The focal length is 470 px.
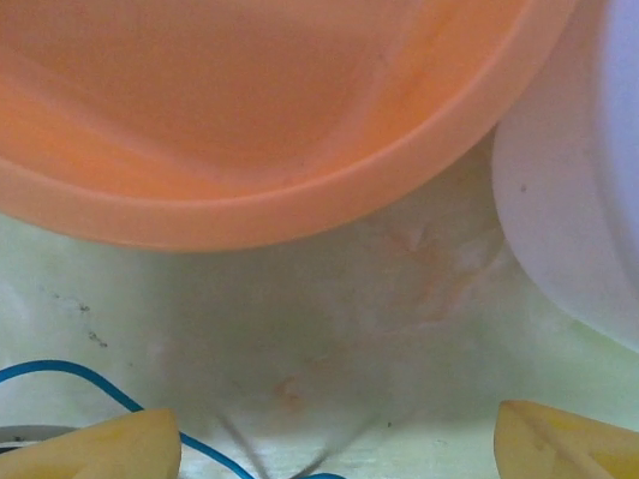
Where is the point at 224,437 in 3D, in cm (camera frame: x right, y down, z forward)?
(-2.4, 4.9, 11.6)

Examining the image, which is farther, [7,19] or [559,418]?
[7,19]

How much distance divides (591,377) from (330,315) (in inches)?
2.80

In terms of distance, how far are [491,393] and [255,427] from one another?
61mm

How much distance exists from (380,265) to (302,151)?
1.36 inches

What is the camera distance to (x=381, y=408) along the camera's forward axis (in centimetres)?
11.8

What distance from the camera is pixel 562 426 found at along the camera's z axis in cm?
7.7

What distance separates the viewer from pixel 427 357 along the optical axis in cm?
11.9

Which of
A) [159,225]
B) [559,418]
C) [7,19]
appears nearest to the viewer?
[159,225]

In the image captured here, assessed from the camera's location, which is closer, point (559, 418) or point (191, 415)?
point (559, 418)

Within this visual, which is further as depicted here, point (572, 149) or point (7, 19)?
point (7, 19)

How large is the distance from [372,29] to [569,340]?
0.095 m

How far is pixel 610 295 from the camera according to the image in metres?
0.070

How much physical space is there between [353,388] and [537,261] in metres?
0.054

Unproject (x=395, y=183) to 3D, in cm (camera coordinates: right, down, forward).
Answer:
(0.9, -0.6, 5.3)

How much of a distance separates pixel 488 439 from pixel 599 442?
5.3cm

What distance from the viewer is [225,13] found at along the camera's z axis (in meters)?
0.115

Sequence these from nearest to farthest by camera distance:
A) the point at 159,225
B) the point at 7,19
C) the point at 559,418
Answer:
1. the point at 159,225
2. the point at 559,418
3. the point at 7,19

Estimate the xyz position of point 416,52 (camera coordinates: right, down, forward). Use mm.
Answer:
(23, -45, 111)

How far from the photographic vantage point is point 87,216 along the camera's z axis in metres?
0.052

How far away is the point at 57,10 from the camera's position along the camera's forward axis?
0.113 m

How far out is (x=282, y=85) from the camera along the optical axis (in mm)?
115

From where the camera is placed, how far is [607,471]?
0.223 ft
